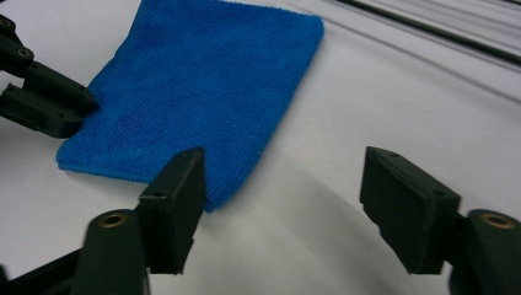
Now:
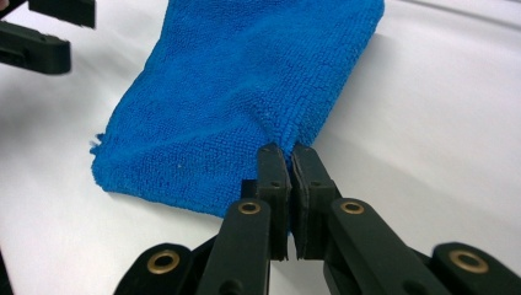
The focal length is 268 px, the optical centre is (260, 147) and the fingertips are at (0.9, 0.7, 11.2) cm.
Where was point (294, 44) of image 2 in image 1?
[252, 69]
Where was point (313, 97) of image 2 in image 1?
[267, 114]
